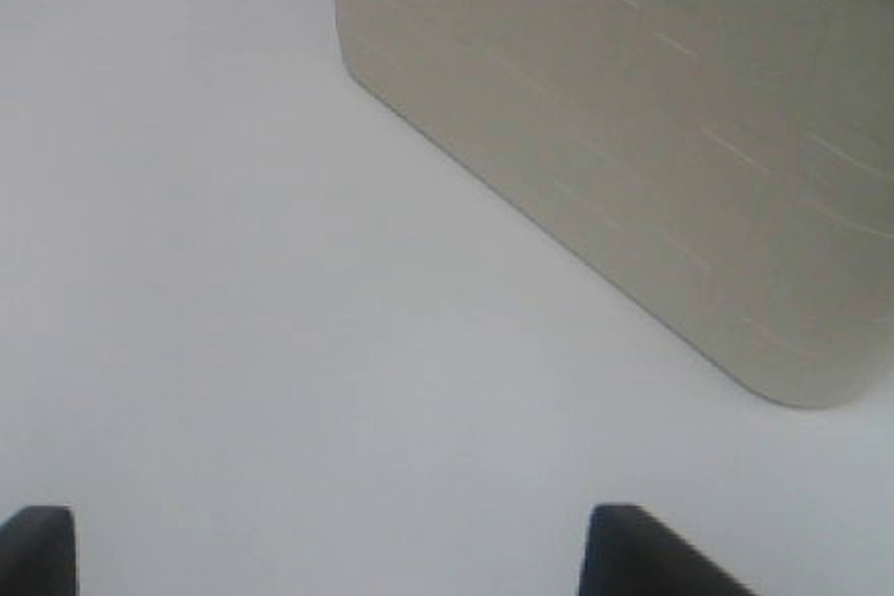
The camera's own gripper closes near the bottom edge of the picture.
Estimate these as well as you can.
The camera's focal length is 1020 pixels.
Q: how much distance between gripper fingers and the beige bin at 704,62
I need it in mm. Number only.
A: 266
